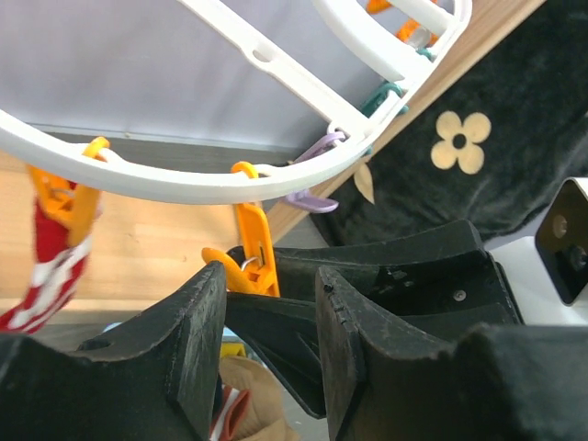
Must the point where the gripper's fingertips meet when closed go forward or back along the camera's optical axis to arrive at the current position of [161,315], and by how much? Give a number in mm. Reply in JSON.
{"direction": "back", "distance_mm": 58}

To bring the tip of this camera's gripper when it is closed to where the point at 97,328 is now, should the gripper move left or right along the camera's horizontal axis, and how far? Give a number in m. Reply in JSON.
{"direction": "left", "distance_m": 0.248}

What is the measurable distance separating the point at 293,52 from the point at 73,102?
1.221 ft

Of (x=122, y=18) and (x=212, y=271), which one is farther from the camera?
(x=122, y=18)

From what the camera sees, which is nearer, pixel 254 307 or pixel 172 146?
pixel 254 307

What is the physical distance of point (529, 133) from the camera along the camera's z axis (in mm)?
618

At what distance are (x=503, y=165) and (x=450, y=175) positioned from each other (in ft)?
0.262

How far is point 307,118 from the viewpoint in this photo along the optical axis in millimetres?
875

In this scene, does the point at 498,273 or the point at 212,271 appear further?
the point at 498,273

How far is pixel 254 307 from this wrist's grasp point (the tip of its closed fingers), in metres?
0.029

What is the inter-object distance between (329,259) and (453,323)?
6.1cm

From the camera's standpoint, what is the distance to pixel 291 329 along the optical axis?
0.172m

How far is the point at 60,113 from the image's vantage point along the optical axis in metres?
0.615

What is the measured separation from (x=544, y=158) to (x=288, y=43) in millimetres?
444

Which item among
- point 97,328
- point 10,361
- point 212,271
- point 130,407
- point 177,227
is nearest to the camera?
point 10,361

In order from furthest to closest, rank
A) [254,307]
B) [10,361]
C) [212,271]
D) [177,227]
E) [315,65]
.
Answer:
[315,65] → [177,227] → [254,307] → [212,271] → [10,361]

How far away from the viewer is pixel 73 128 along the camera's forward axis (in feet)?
2.118

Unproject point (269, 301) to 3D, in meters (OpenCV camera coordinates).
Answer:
(-0.011, 0.035, 0.172)

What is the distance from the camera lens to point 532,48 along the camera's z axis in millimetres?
599

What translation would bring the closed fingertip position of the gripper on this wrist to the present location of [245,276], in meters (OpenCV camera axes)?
(-0.013, 0.007, 0.031)

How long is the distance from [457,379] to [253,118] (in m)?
0.808

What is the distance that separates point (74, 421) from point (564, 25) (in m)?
0.738

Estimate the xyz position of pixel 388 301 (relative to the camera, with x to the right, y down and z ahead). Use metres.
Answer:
(0.048, 0.041, 0.205)

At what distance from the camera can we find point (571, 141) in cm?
59.5

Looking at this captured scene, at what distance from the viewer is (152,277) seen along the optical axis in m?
0.579

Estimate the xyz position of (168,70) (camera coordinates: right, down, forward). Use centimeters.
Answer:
(-20.1, -24.0, 62.5)

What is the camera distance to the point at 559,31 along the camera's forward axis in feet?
1.910
